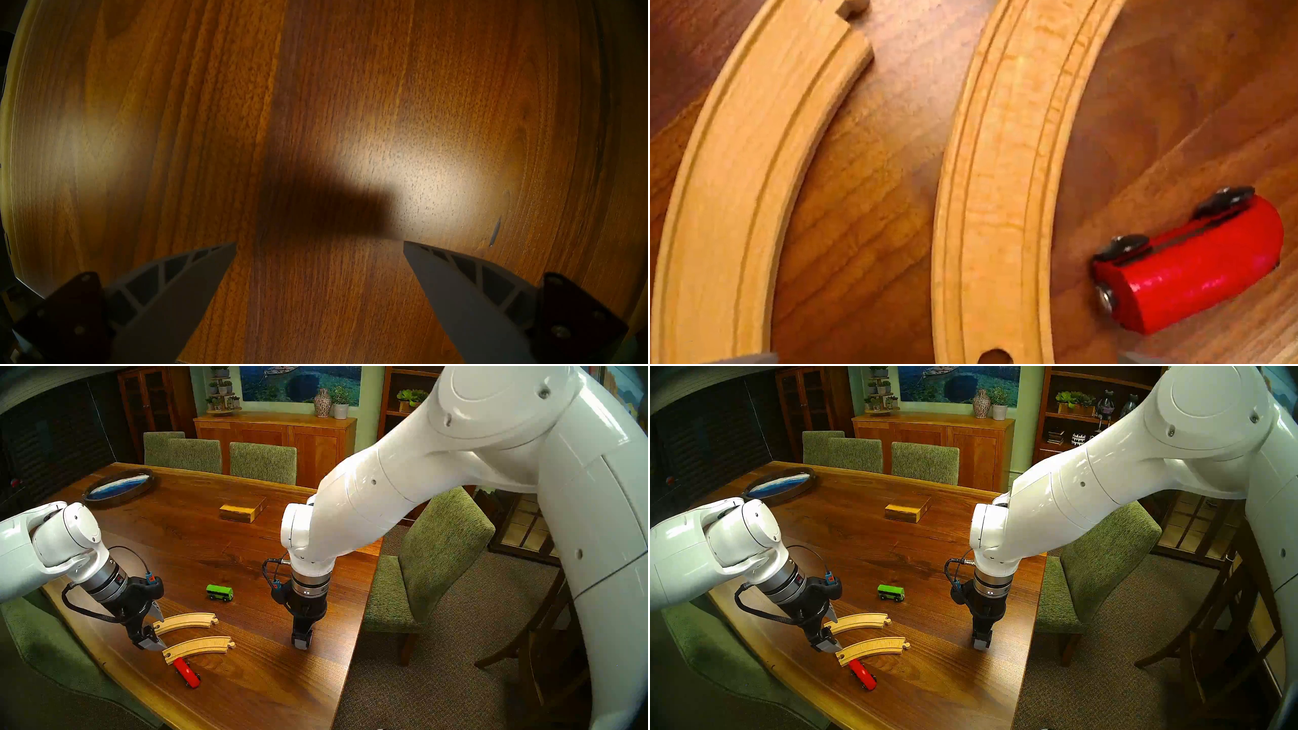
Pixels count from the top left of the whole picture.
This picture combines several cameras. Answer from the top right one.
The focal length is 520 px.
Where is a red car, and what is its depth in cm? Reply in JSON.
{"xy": [1189, 273], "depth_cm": 15.0}
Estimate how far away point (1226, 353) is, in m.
0.187
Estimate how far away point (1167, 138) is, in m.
0.187
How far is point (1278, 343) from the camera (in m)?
0.187
